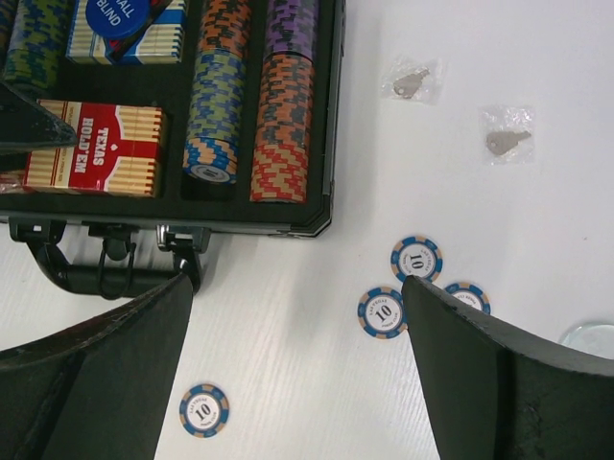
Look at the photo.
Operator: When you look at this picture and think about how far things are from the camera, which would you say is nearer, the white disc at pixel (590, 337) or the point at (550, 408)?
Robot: the point at (550, 408)
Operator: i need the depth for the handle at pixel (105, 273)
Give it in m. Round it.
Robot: about 0.30 m
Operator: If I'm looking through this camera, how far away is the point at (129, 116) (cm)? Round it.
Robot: about 27 cm
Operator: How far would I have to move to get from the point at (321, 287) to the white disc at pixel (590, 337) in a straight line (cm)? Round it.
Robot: about 20 cm
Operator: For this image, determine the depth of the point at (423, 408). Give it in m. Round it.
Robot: about 0.28 m
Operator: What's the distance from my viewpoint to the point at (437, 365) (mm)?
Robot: about 112 mm
